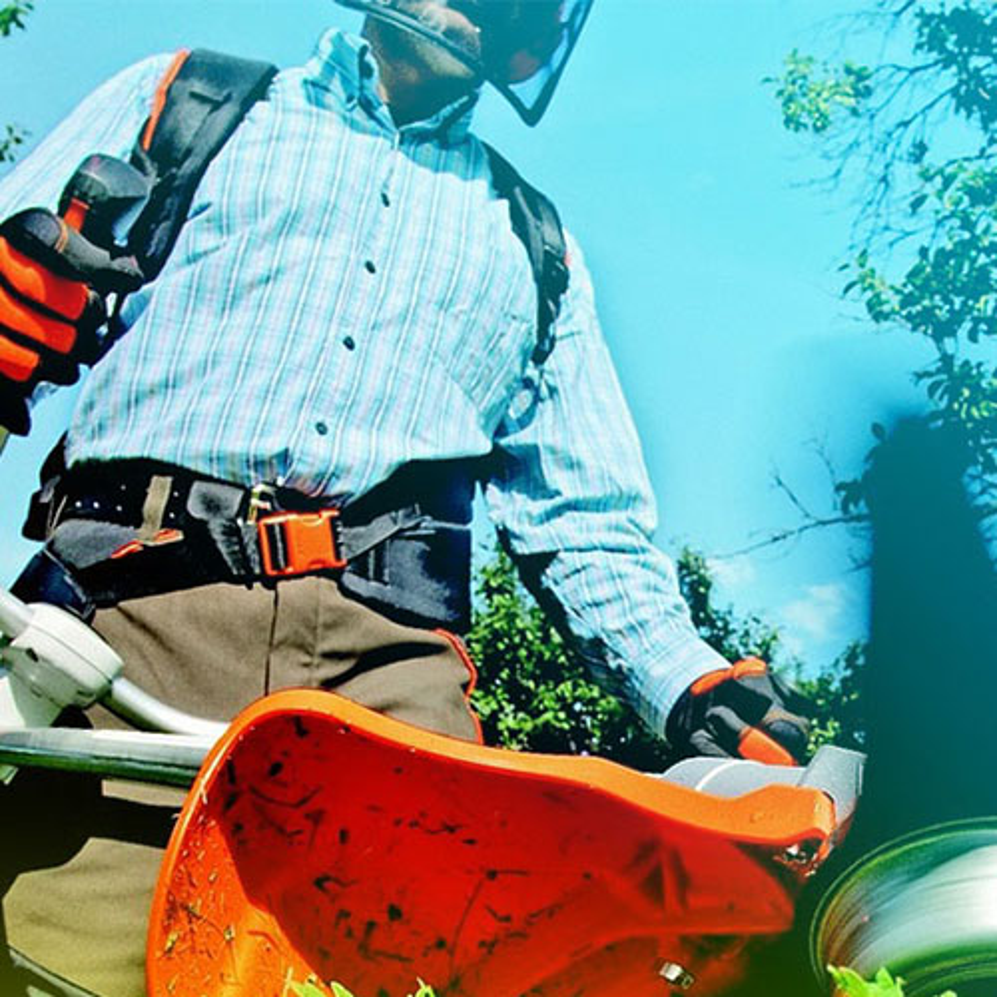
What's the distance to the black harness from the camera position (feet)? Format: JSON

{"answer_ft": 6.0}

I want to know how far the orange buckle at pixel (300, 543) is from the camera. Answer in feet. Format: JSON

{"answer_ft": 6.1}

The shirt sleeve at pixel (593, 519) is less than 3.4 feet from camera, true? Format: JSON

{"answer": false}

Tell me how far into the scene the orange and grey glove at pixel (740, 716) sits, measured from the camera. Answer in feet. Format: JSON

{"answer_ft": 6.6}

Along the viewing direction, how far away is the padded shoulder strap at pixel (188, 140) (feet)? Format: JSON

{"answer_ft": 6.3}

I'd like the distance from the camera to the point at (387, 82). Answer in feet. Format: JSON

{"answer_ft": 6.8}

